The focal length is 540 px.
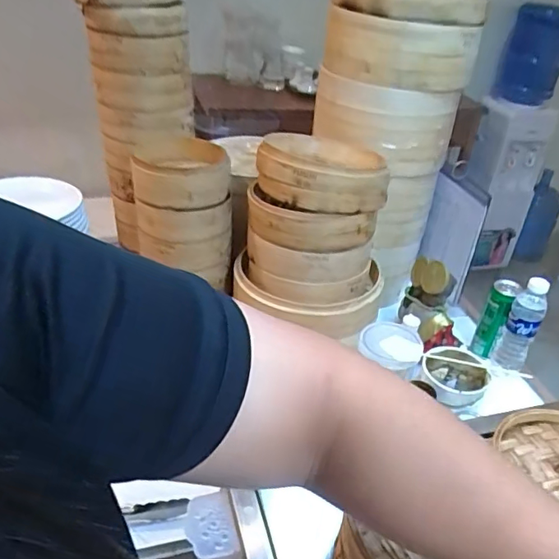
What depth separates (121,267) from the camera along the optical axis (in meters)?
0.26

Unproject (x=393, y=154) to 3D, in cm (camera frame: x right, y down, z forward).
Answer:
(18.8, -20.2, 88.7)

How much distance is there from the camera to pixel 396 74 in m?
0.83

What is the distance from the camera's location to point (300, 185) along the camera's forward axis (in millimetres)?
744

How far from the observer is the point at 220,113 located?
186.9 centimetres

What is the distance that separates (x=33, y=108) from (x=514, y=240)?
7.282 feet

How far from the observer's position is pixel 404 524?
0.32 meters

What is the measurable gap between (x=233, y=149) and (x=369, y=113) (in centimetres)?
26.3

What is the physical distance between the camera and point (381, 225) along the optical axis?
37.87 inches

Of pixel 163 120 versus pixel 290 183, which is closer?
pixel 290 183

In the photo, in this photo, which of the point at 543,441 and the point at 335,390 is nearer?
the point at 335,390

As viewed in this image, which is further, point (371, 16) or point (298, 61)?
point (298, 61)

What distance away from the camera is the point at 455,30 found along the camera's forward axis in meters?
0.81

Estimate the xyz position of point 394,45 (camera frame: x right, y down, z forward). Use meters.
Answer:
(0.170, -0.339, 0.809)

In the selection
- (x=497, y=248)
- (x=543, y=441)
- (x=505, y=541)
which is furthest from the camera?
(x=497, y=248)

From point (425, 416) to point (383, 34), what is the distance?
0.67 meters

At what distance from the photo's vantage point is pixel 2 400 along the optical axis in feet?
0.66

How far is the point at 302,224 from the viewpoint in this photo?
0.77 meters

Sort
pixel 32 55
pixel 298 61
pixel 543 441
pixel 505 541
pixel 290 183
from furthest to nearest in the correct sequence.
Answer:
pixel 298 61, pixel 32 55, pixel 290 183, pixel 543 441, pixel 505 541

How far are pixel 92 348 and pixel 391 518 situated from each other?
0.21 m

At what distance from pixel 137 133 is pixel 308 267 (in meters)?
0.35

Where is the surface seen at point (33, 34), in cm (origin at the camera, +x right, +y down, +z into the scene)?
(-38.8, -38.6, 91.7)

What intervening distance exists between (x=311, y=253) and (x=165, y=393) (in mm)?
547
